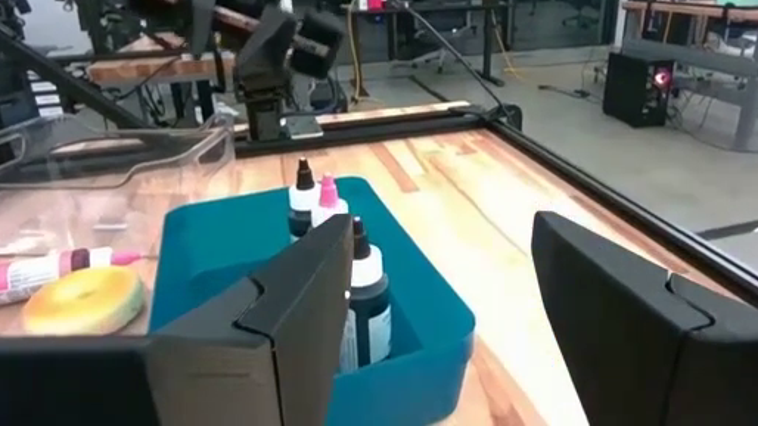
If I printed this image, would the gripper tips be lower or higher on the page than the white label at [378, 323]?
higher

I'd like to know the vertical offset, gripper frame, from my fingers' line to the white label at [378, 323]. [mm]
148 mm down

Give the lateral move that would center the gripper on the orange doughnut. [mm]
258 mm to the left

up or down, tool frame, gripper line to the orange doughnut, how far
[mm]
181 mm down

